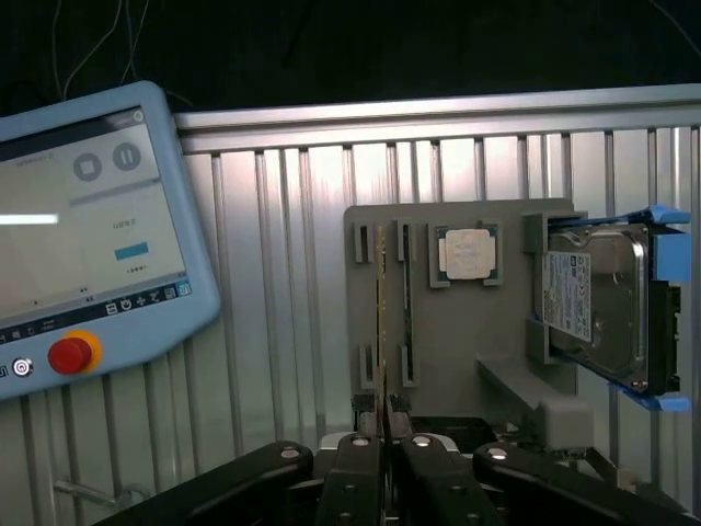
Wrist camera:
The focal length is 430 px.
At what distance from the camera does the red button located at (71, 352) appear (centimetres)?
33.9

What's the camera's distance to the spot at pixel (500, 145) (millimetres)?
390

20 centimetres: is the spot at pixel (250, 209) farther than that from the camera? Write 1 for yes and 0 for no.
1

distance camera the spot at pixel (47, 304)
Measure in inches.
14.2

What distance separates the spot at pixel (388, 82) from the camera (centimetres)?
115.9

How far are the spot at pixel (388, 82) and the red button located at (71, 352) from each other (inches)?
41.3

